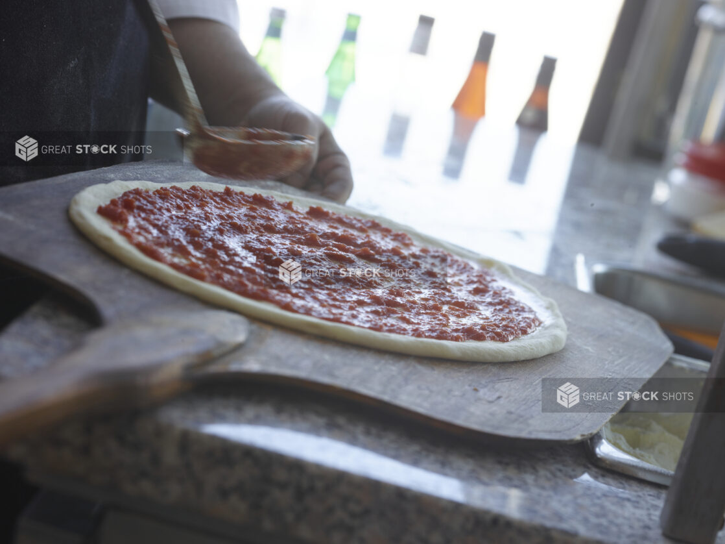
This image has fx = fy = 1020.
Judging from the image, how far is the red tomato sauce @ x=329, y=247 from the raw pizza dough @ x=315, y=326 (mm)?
111 mm.
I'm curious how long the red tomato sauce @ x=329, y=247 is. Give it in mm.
310 mm.
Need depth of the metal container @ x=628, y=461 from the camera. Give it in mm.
620 mm.
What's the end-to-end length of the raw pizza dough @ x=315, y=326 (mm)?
318 mm.
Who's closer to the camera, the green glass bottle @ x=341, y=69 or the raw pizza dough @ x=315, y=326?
The raw pizza dough.
